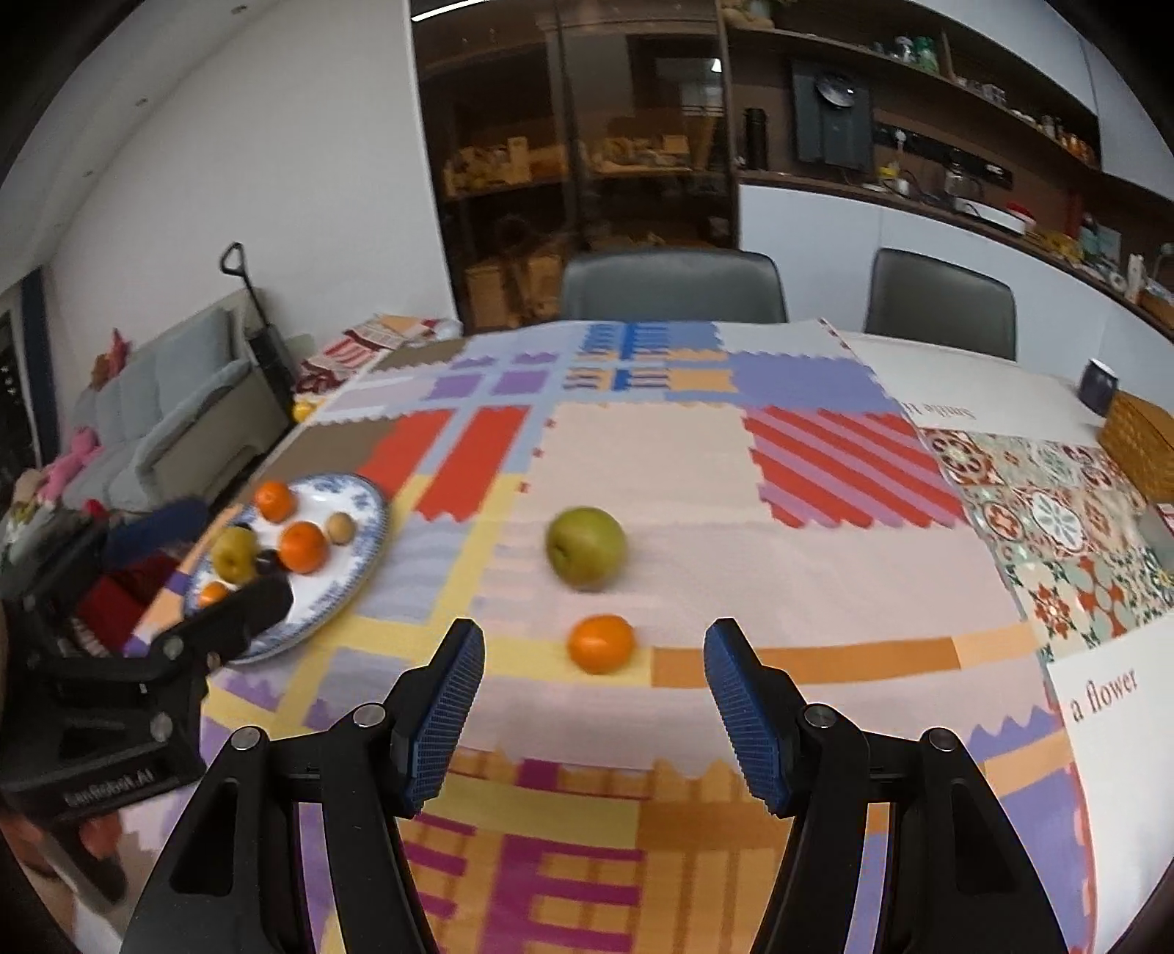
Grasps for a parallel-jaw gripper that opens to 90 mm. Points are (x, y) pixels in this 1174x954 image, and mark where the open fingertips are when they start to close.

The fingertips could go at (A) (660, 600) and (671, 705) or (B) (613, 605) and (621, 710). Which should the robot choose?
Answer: B

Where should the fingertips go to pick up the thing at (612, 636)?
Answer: [[594, 607], [610, 709]]

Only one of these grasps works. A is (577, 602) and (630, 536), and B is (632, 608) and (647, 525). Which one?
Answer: A

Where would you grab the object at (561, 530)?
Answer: [[538, 545], [628, 588]]

